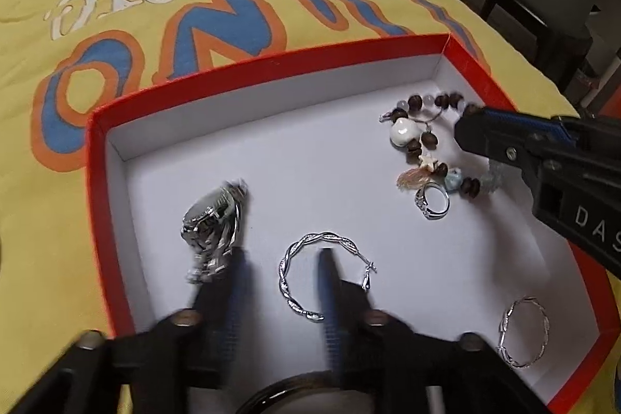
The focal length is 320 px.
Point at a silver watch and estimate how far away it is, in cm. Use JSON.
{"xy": [214, 224], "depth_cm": 12.9}
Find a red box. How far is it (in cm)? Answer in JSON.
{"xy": [95, 154], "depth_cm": 11.5}
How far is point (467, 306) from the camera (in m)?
0.122
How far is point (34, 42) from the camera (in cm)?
20.1
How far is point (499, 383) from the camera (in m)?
0.047
